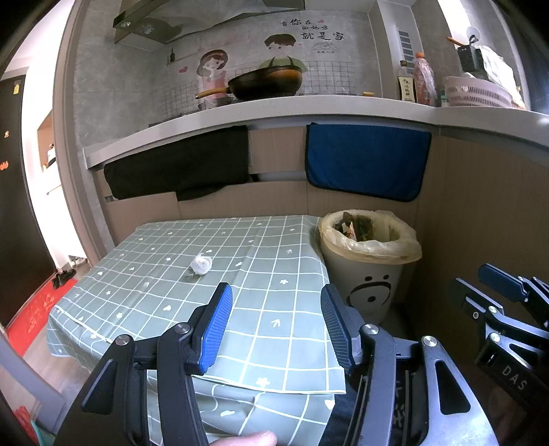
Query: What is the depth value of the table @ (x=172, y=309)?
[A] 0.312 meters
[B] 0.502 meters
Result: A
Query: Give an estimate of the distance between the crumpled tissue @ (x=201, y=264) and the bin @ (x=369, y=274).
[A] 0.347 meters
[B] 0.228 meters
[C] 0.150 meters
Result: A
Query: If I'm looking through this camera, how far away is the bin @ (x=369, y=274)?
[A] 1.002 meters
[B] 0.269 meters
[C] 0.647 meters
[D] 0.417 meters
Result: D
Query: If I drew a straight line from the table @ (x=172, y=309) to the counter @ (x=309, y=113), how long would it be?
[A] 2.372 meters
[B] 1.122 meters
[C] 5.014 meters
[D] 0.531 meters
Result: D
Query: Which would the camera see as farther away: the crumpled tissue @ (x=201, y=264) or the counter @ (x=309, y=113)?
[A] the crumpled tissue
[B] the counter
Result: B
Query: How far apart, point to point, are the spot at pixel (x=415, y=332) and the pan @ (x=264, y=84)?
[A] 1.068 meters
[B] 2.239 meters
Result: A
